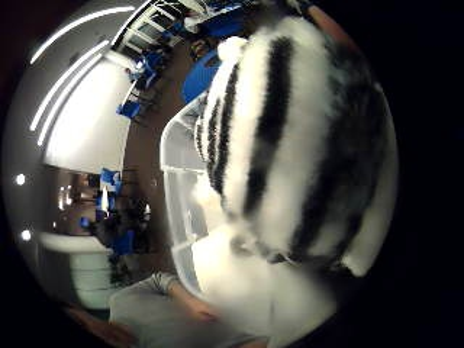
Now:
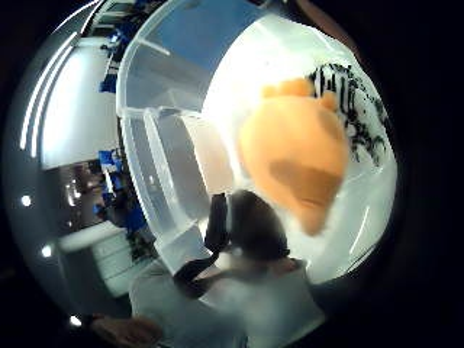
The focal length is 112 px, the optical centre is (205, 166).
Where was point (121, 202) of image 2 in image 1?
[113, 223]
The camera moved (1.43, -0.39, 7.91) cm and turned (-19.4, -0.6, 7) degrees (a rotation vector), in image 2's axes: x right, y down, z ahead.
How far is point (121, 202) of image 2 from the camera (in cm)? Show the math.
Same point in image 1: (113, 223)
Lens distortion: too large to triangulate
Depth ≈ 145.8 cm
